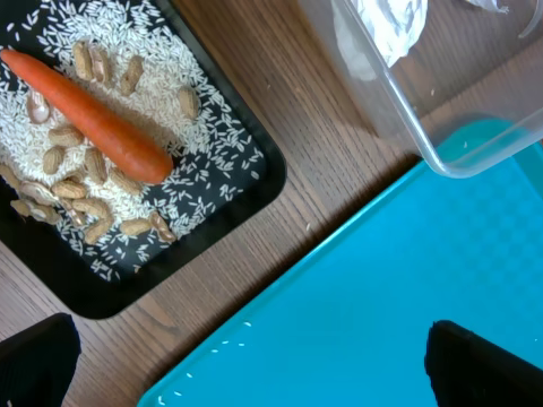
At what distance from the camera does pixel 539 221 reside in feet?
1.044

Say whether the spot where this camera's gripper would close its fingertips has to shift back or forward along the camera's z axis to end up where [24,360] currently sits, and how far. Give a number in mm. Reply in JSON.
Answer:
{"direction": "back", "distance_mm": 24}

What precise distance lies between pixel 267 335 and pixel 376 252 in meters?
0.116

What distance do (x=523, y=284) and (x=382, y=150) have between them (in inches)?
7.05

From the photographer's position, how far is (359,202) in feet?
0.984

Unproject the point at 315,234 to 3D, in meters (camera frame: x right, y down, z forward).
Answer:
(0.035, 0.025, 0.303)

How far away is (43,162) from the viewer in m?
0.255

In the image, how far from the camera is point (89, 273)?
11.26 inches

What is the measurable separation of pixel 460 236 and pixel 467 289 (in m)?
0.050

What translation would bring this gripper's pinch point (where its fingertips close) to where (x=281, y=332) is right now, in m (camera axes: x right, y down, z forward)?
(0.014, 0.078, 0.224)

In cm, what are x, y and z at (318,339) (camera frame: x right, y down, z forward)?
(4.1, 12.0, 32.4)

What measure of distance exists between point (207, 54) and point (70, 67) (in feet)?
0.313

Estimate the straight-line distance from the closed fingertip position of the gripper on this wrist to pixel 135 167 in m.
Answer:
0.183

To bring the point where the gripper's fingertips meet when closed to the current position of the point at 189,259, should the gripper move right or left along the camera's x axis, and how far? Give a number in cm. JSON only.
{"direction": "left", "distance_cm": 5.7}

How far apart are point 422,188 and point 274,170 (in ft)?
0.400

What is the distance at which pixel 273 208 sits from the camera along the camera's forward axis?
294 millimetres

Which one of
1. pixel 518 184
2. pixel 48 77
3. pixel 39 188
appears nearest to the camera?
pixel 48 77

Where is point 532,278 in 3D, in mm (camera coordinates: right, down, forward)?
(228, 66, 330)

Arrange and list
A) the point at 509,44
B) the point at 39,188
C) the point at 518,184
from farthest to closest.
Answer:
1. the point at 518,184
2. the point at 509,44
3. the point at 39,188

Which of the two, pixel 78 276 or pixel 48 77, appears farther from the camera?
pixel 78 276

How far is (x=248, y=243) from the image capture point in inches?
11.77

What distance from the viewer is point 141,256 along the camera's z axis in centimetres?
28.9

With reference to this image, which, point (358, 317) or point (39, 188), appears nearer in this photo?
point (39, 188)

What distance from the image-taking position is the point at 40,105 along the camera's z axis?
0.812 ft

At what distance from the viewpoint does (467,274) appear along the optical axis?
323 millimetres

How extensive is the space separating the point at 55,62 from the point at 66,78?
0.047ft
